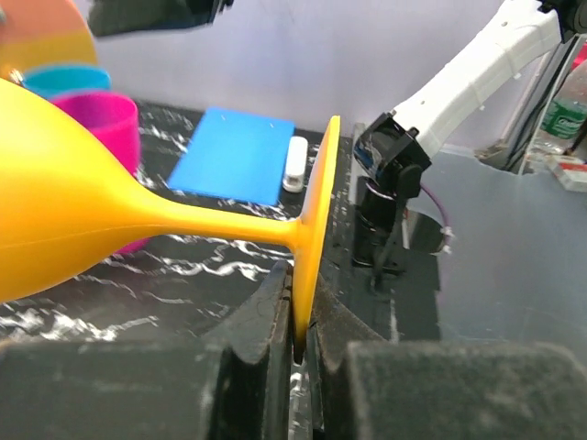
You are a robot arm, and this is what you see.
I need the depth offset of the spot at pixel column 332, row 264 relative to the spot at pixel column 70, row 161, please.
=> My estimate is 39.3 cm.
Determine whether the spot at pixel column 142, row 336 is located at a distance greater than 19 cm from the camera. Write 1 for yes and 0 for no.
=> 1
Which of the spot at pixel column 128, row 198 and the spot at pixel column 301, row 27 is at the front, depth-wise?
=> The spot at pixel column 128, row 198, I think.
